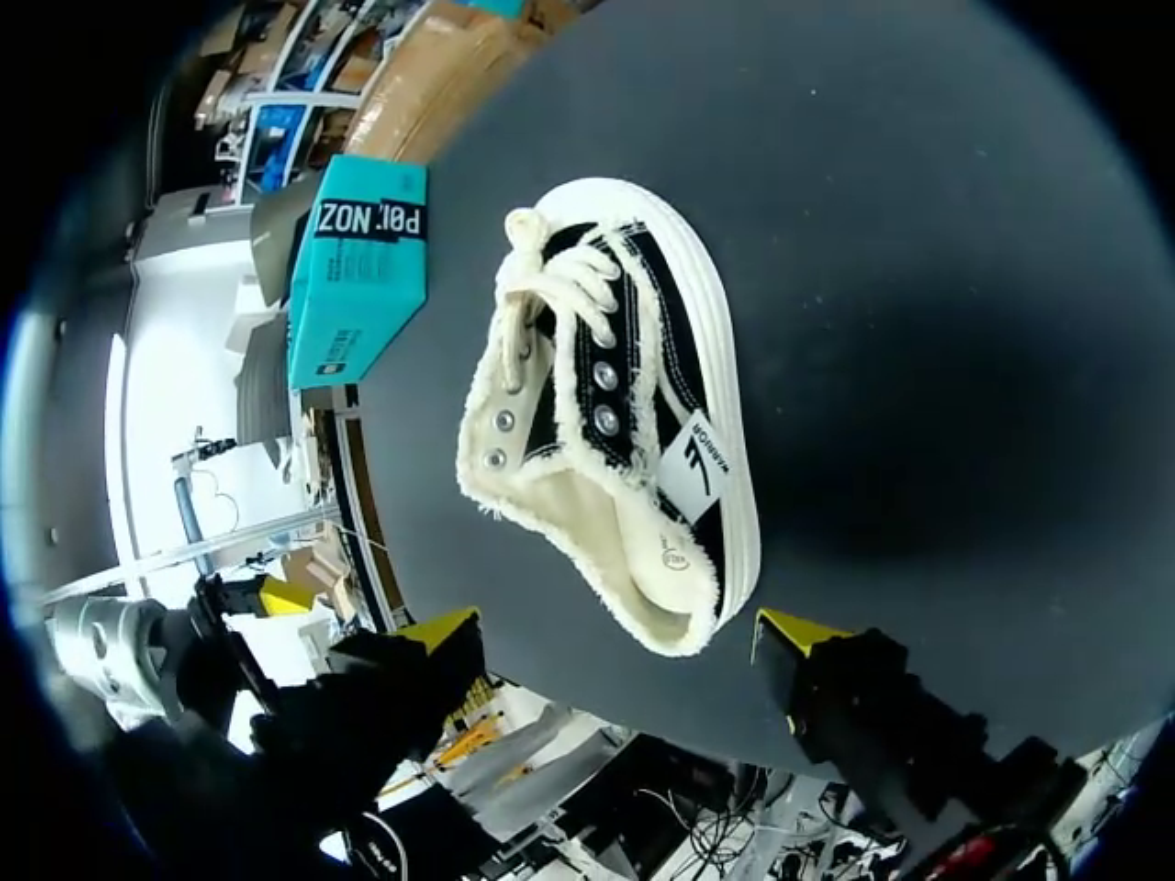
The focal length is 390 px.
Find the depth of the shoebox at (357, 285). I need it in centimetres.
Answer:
30.6
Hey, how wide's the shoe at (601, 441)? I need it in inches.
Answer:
5.2
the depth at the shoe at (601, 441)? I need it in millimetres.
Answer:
126
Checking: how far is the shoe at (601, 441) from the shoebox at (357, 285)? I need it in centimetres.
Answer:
36.8
